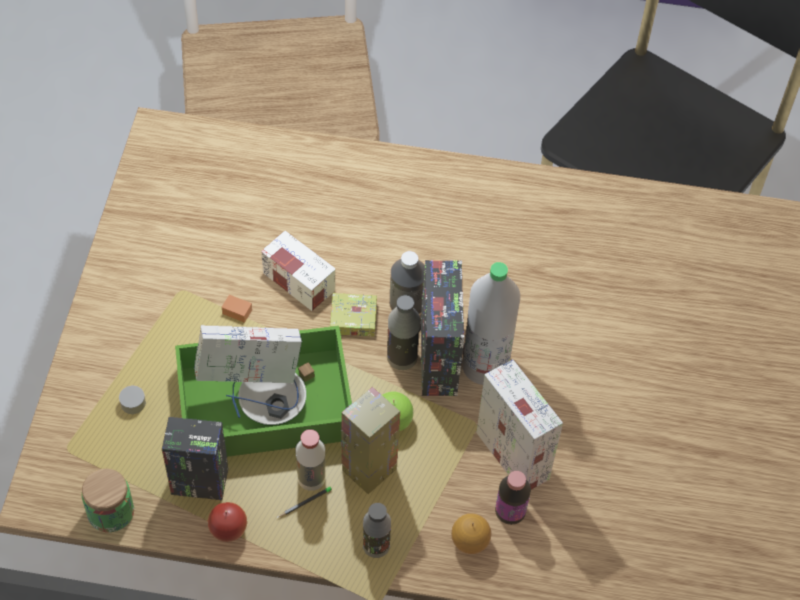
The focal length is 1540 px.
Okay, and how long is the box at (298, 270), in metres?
0.15 m

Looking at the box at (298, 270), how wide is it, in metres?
0.09 m

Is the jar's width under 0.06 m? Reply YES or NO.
NO

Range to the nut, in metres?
2.78 m

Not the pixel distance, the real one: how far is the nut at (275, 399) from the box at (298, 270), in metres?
0.26 m

